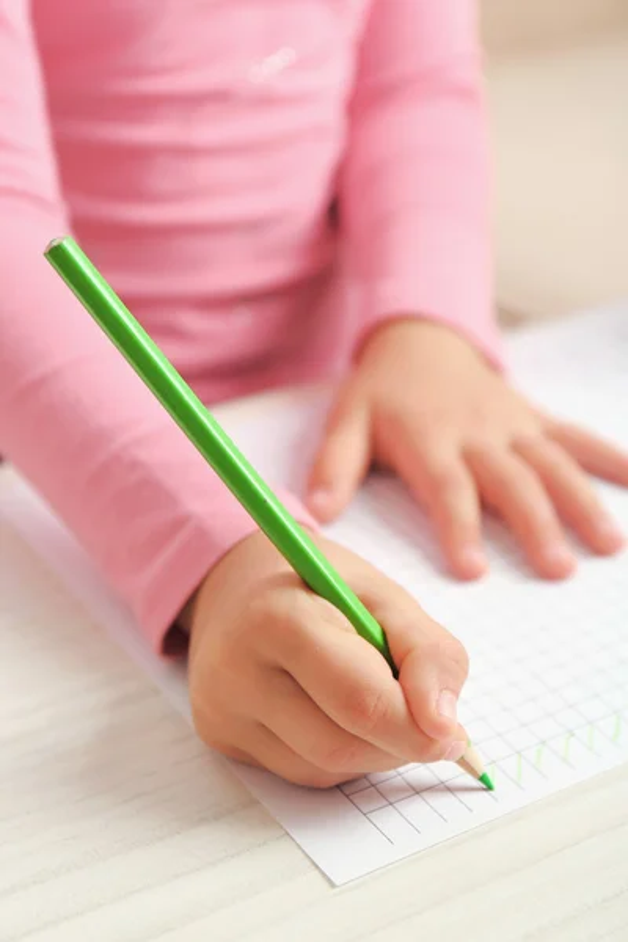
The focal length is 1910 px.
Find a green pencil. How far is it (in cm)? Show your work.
Pixel: (219, 449)
Endpoints: (54, 242), (492, 784)
Apparent size = sqrt((492 - 54)^2 + (784 - 242)^2) = 697 px
Physical size ≈ 15.5 cm
Depth = focal length * physical size / apparent size = 1910 * 15.5 / 697 = 42.5 cm
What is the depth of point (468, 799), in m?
0.446
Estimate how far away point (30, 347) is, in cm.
55.1
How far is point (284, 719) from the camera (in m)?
0.445
